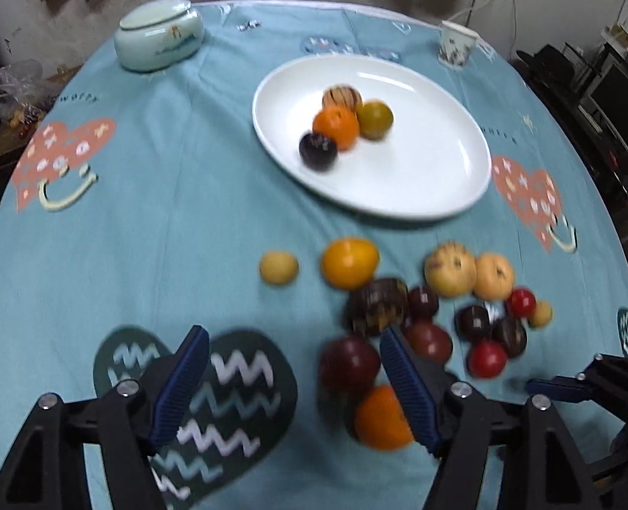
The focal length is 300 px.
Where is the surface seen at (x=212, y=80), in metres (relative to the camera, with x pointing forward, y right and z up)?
(0.309, -0.122, 0.217)

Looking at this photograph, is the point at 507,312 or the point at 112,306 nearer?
the point at 112,306

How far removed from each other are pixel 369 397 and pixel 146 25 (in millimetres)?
470

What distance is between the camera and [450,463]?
49 mm

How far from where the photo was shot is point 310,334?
20.4 centimetres

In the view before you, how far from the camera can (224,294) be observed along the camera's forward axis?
0.206m

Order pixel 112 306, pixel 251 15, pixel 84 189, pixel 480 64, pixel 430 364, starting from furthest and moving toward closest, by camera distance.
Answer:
pixel 480 64, pixel 251 15, pixel 84 189, pixel 112 306, pixel 430 364

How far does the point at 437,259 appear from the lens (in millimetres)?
219

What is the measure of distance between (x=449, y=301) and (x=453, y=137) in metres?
0.200

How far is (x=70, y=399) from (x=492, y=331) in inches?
13.30

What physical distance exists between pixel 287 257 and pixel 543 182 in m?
0.384

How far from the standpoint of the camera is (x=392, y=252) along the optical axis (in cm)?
24.1

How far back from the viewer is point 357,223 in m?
0.247

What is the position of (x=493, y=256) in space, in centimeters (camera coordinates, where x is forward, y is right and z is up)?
(22.7, 15.6, -0.2)

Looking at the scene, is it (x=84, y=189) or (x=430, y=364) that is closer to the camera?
(x=430, y=364)

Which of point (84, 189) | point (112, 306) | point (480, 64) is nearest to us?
point (112, 306)

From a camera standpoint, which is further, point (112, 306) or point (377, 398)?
point (112, 306)

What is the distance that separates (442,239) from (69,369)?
1.083 feet

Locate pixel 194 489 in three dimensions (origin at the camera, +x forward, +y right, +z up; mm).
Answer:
(140, -75, -156)

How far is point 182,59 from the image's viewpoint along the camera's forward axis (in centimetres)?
33.0

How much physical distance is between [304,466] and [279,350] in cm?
8.3

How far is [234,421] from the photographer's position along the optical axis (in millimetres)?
168

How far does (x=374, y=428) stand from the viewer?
0.155 m
